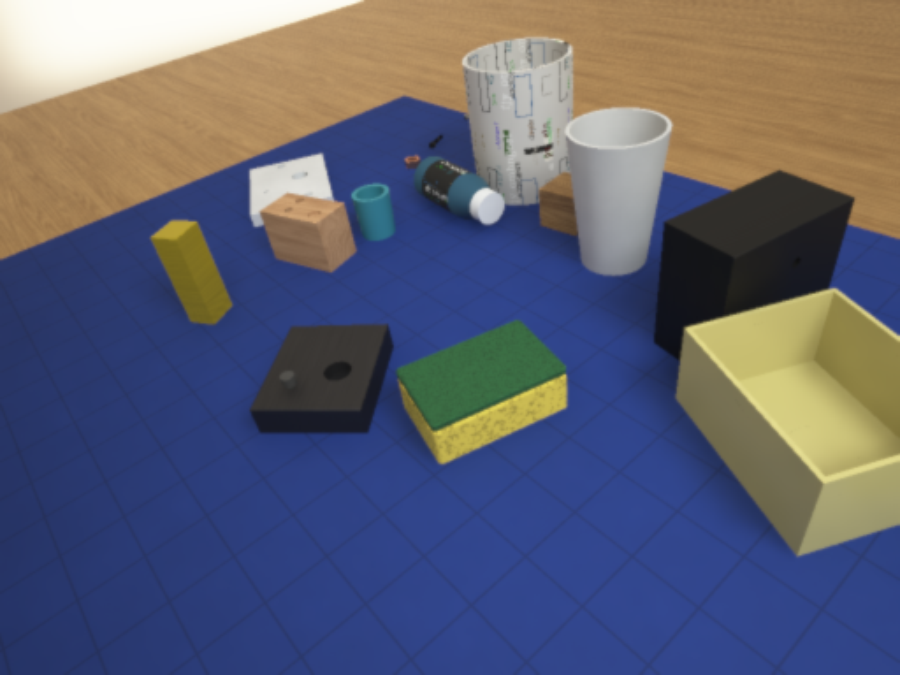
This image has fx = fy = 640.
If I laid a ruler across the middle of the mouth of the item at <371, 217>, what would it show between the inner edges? 1.1 inches
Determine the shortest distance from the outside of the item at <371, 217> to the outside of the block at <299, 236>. 0.8 inches
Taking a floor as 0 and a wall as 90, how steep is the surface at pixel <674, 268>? 90 degrees
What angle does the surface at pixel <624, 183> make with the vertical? 6 degrees
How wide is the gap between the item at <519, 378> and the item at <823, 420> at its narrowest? 2.7 inches
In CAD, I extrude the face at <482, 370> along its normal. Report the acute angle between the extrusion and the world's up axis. 0 degrees
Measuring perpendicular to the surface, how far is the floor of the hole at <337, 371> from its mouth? 0.4 inches
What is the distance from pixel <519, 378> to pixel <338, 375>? 5.3 inches
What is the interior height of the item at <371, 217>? 1.6 inches
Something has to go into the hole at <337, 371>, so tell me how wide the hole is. 0.8 inches
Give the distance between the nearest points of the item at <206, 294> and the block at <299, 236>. 2.9 inches
